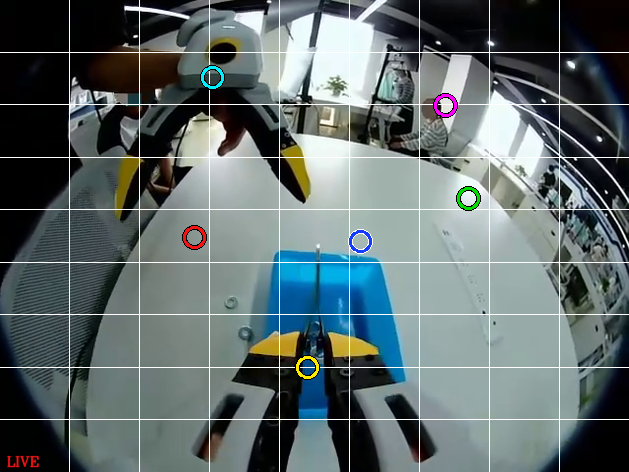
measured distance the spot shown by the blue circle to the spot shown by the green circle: 0.562 m
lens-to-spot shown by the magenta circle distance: 2.788 m
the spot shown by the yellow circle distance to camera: 0.186 m
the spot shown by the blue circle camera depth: 0.336 m
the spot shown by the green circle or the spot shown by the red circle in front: The spot shown by the red circle
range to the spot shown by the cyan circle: 0.120 m
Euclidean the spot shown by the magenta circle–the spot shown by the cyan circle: 4.454 m
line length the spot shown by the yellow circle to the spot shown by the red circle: 0.244 m
